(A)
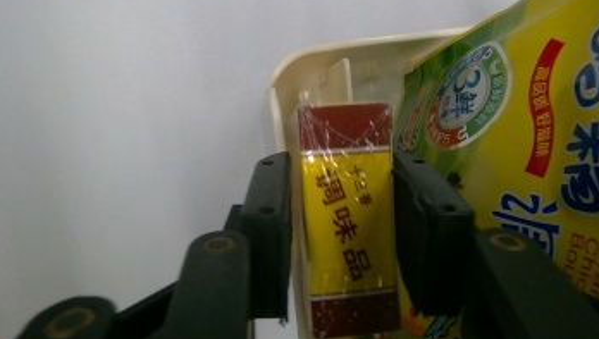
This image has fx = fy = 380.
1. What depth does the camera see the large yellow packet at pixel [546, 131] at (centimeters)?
10.2
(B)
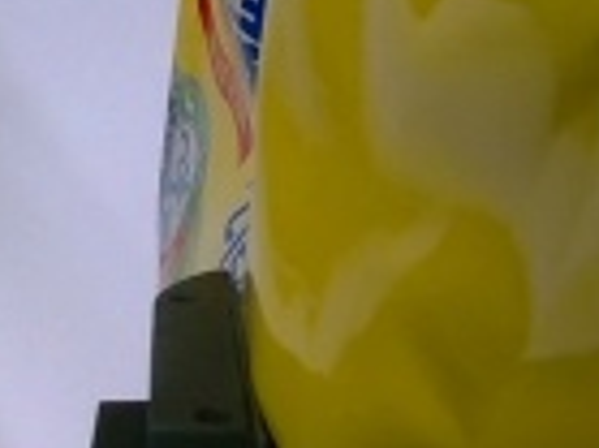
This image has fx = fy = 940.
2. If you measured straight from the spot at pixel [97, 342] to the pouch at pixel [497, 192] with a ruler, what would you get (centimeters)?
32.2
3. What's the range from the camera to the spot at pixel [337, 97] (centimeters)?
6.8
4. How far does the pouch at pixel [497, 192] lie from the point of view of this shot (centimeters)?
5.8
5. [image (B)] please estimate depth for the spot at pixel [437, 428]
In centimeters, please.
6.5
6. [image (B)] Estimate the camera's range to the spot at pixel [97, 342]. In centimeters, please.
36.3
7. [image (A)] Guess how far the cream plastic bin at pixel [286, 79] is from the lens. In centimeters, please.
16.3
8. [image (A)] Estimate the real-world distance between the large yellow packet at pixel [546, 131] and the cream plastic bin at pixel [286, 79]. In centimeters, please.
10.0
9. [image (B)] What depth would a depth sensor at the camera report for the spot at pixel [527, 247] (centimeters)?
5.7
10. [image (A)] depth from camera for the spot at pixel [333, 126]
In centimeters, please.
8.8
